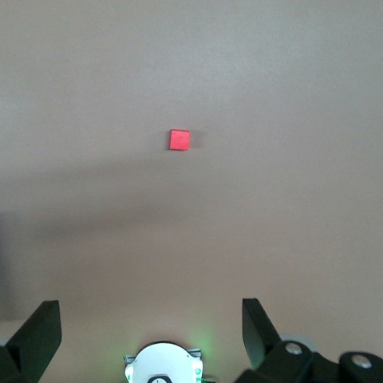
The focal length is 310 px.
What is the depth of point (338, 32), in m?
0.56
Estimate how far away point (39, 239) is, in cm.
66.2
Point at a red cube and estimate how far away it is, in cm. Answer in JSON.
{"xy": [178, 140], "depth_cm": 57.6}
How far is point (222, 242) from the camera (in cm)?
66.6
